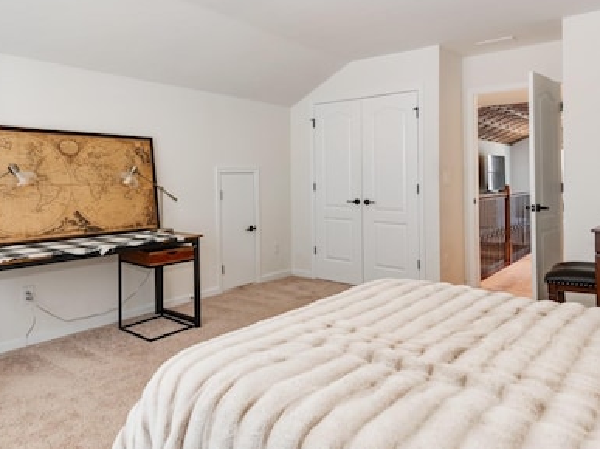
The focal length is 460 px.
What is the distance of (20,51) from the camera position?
311 cm

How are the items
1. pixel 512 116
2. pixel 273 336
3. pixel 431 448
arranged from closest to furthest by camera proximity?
pixel 431 448 < pixel 273 336 < pixel 512 116

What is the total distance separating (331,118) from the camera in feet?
17.6

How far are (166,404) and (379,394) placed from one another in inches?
21.7

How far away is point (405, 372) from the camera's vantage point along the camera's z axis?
127 centimetres

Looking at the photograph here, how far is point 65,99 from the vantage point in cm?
346

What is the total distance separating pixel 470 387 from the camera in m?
1.20

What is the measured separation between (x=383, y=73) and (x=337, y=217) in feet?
5.45

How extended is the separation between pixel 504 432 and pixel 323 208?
458cm

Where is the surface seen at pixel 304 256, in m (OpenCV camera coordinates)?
(0.04, 0.38, 5.75)

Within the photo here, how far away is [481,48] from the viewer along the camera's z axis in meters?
4.64

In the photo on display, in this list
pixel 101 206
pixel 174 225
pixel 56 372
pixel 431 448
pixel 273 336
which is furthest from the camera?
pixel 174 225

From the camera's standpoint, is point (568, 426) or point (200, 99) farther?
point (200, 99)

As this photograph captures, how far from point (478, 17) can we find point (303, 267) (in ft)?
10.8

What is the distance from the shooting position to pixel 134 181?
3.87m

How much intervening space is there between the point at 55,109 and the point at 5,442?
235cm

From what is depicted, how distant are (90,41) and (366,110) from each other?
9.50ft

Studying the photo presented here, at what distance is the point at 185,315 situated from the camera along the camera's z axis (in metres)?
4.08

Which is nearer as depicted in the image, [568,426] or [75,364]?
[568,426]

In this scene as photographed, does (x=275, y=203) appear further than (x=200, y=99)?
Yes

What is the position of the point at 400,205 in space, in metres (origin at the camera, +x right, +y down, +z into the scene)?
(1.02, -0.21, 4.91)

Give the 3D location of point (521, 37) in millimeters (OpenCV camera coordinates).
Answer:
(1982, -1695, 4289)

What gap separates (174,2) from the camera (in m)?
3.18
